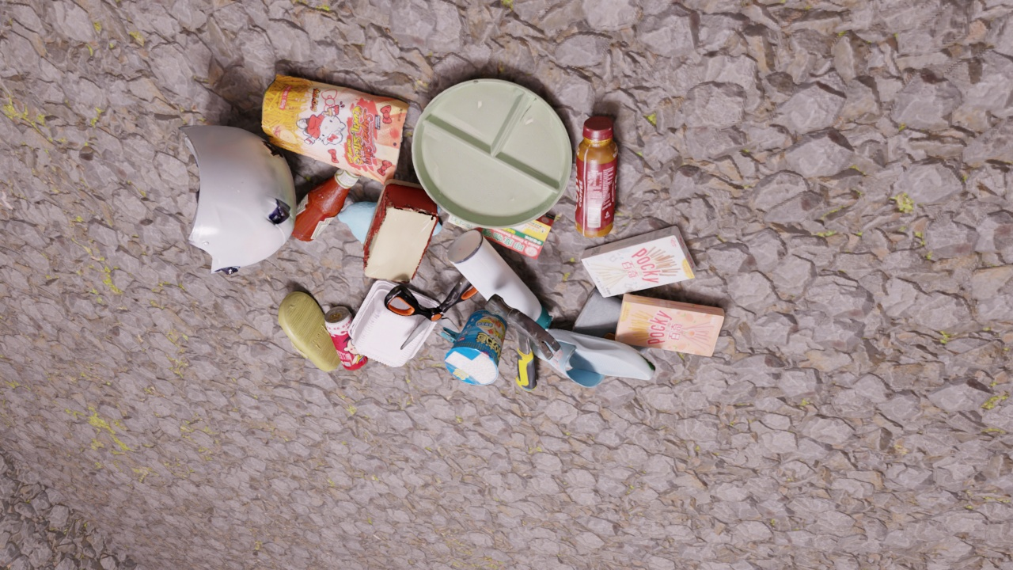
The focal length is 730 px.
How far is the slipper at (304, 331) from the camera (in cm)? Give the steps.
Edge pixels: (286, 295), (336, 369)
Physical span across the view ≈ 17.6 cm
Apparent span = √((336 − 286)² + (369 − 295)²) = 89 px
Depth = focal length × physical span / apparent span = 730 × 17.6 / 89 = 144.4 cm
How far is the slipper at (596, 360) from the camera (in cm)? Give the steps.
Edge pixels: (537, 352), (653, 377)
Physical span across the view ≈ 19.9 cm
Apparent span = √((653 − 537)² + (377 − 352)²) = 119 px
Depth = focal length × physical span / apparent span = 730 × 19.9 / 119 = 122.1 cm
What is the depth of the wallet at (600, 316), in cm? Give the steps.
Edge pixels: (595, 287), (585, 334)
Physical span across the view ≈ 8.0 cm
Apparent span = √((595 − 585)² + (334 − 287)²) = 48 px
Depth = focal length × physical span / apparent span = 730 × 8.0 / 48 = 121.7 cm
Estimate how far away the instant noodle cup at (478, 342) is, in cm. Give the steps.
Edge pixels: (478, 310), (477, 385)
Physical span across the view ≈ 13.3 cm
Apparent span = √((478 − 477)² + (385 − 310)²) = 75 px
Depth = focal length × physical span / apparent span = 730 × 13.3 / 75 = 129.5 cm
